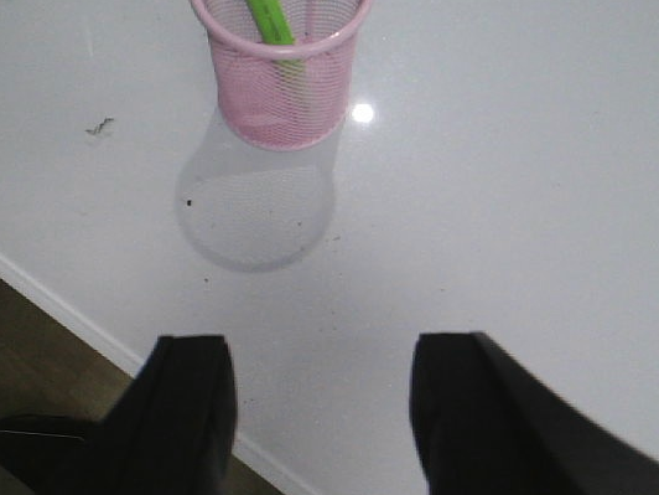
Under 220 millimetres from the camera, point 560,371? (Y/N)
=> N
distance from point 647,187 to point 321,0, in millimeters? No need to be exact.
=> ~220 millimetres
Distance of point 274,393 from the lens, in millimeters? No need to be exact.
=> 317 millimetres or so.
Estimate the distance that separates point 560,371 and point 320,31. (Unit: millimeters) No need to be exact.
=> Just about 229 millimetres.
